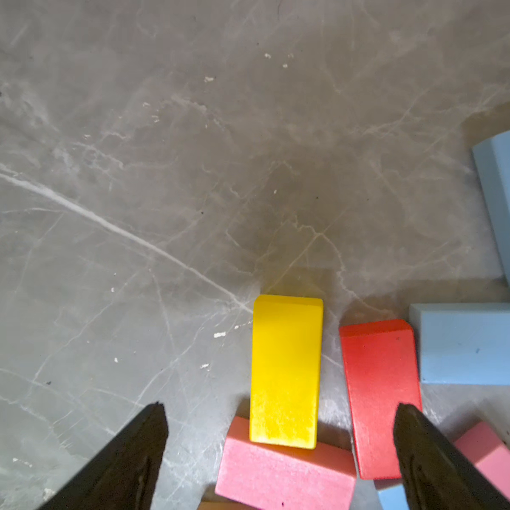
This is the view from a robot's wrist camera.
The gripper's remaining advance to be level with the yellow block at <286, 370> is 3 centimetres.
To be in line with the red block at <378, 397>, the fingertips should slide 4 centimetres to the right.
Judging by the wrist camera, the tool tip reaches alignment with the pink block at <286, 477> by moving down.
